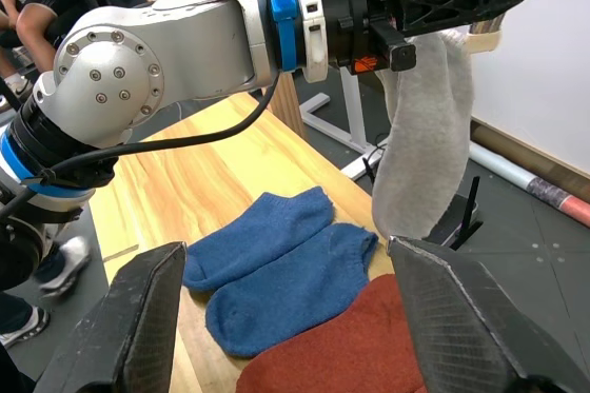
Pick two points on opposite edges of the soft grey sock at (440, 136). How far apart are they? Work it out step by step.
Physical size ≈ 5.5 cm
Opposite edges: (390, 135), (469, 138)
Size in pixels = √((469 − 390)² + (138 − 135)²) = 79 px
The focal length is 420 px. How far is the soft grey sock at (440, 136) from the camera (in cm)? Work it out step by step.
Distance from the camera = focal length × physical size / size in pixels = 420 × 5.5 / 79 = 29.2 cm
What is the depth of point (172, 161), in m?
0.598
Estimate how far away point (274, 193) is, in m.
0.485
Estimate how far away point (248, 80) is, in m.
0.229
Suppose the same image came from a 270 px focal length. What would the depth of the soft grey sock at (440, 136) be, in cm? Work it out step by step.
Distance from the camera = focal length × physical size / size in pixels = 270 × 5.5 / 79 = 18.8 cm
